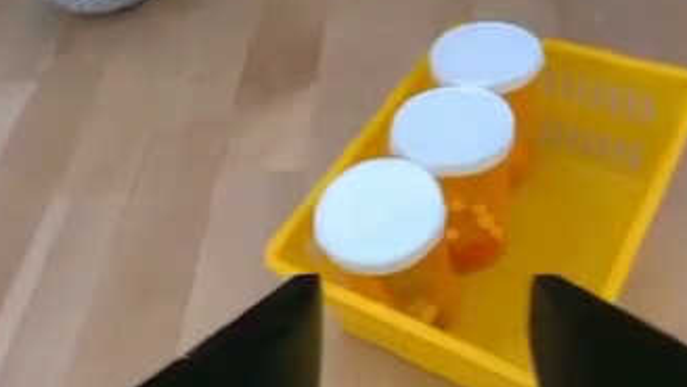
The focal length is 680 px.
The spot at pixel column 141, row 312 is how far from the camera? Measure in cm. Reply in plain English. 29.8 centimetres from the camera.
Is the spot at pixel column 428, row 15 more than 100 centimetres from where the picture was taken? no
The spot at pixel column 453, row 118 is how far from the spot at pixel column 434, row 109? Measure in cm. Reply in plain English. Around 0.8 centimetres, point to point.
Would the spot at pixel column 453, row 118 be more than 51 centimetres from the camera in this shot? no
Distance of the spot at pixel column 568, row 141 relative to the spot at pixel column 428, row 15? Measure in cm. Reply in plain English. Best guess: 14.5 centimetres.
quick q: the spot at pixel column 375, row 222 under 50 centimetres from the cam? yes
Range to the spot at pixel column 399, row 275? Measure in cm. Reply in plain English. About 21.3 centimetres.
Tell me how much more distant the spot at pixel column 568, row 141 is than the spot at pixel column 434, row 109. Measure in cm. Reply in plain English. The spot at pixel column 568, row 141 is farther by 5.6 centimetres.
